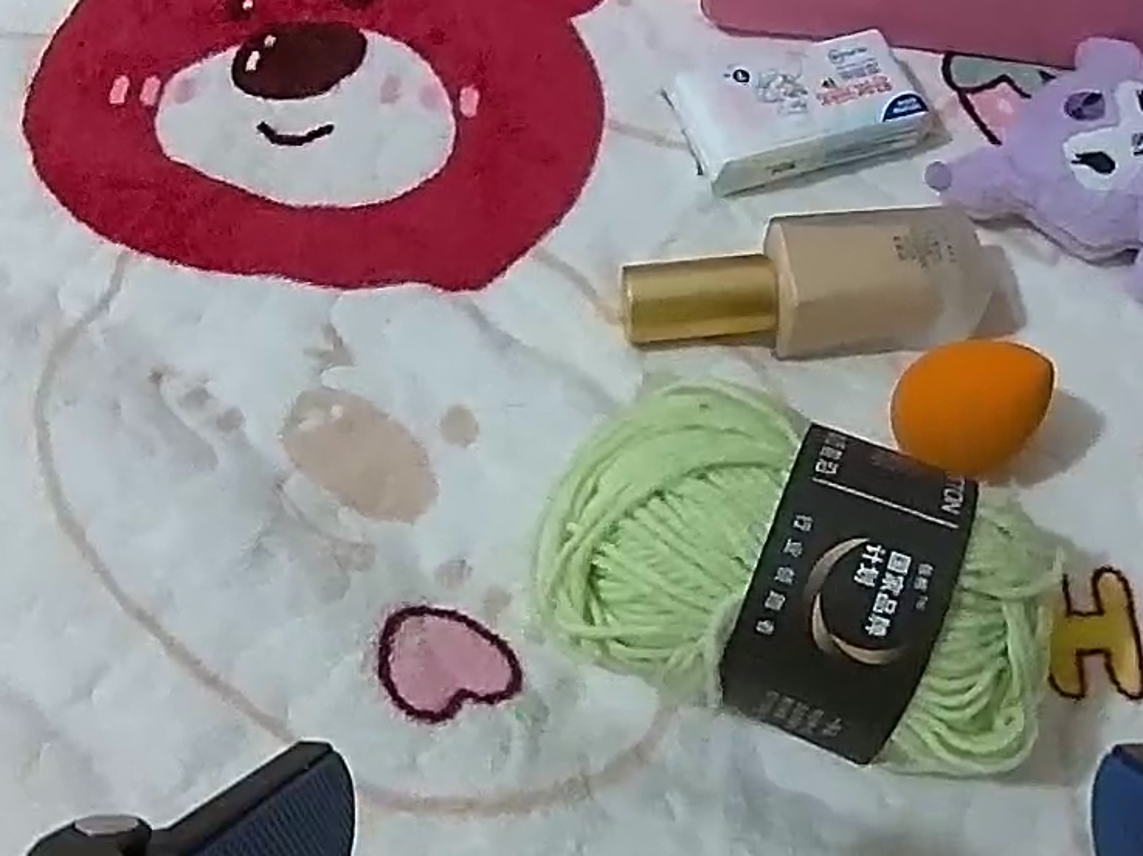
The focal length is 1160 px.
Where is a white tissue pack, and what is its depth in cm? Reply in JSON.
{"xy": [799, 106], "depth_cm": 37.7}
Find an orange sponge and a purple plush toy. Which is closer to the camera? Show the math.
Orange sponge: at (971, 396), depth ≈ 30.9 cm
Purple plush toy: at (1128, 182), depth ≈ 35.8 cm
Comparison: 30.9 < 35.8
Closer to the camera: orange sponge
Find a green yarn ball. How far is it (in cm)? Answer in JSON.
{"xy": [808, 585], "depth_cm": 25.4}
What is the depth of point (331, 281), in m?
0.352
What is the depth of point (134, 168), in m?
0.364
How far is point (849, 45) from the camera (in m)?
0.386
